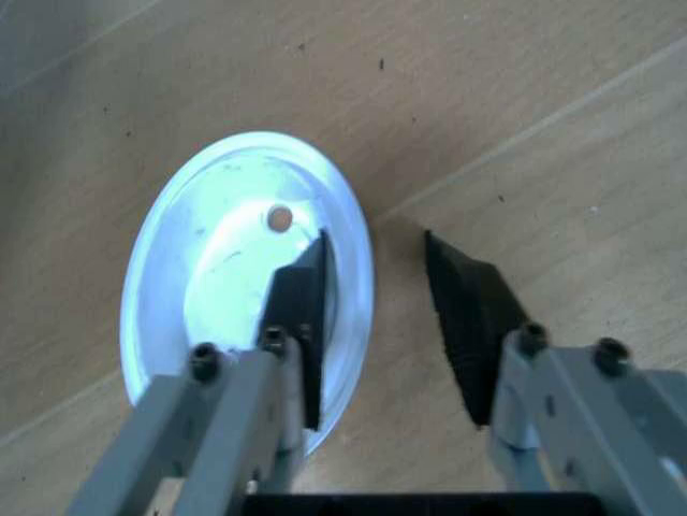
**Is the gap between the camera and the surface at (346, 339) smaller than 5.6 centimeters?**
no

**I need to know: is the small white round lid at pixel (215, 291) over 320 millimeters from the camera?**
no

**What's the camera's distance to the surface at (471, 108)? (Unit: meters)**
I'd say 0.155 meters.

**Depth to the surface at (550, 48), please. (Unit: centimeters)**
The camera is 15.4 centimeters from the surface at (550, 48).

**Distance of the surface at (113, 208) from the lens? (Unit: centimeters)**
About 17.9 centimeters.

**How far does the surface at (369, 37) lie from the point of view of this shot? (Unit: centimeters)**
About 17.2 centimeters from the camera.

